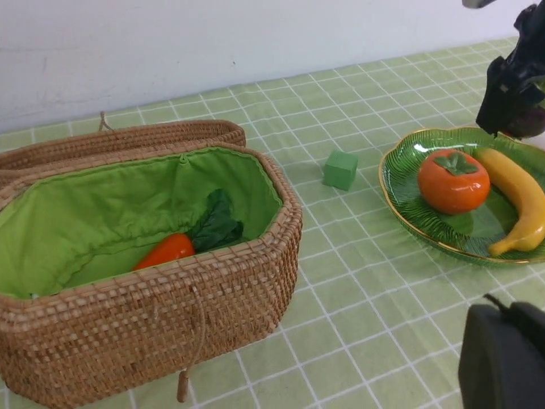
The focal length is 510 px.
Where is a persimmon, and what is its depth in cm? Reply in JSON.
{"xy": [453, 178], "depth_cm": 56.9}
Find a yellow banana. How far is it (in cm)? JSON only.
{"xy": [514, 180], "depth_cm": 60.1}
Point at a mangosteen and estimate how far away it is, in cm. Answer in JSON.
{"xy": [531, 122], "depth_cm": 46.1}
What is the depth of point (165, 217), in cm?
52.4
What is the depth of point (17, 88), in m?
0.684
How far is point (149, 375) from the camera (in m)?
0.436
